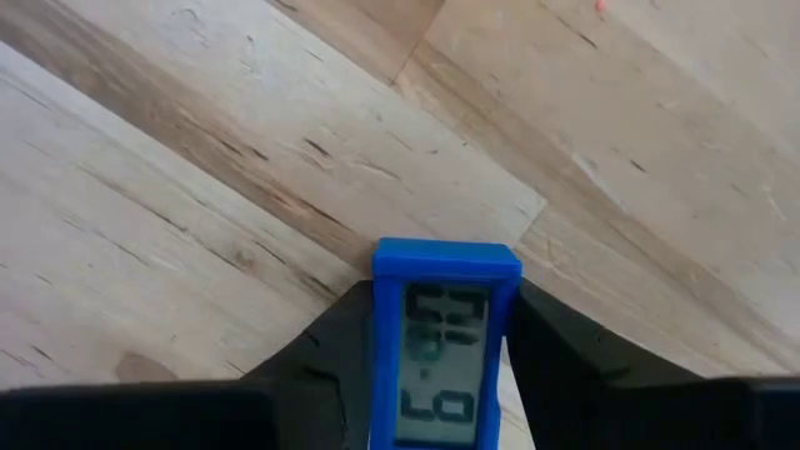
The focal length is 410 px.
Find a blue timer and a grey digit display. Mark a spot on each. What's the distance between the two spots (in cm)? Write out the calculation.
Blue timer: at (445, 283), depth ≈ 9.2 cm
Grey digit display: at (445, 308), depth ≈ 9.3 cm
Difference across the image ≈ 0.6 cm
Depth difference = 9.3 - 9.2 = 0.1 cm
Distance = √(difference across the image² + depth difference²) = √(0.6² + 0.1²) = 0.6 cm
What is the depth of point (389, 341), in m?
0.092
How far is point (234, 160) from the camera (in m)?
0.097
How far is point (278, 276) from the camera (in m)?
0.104
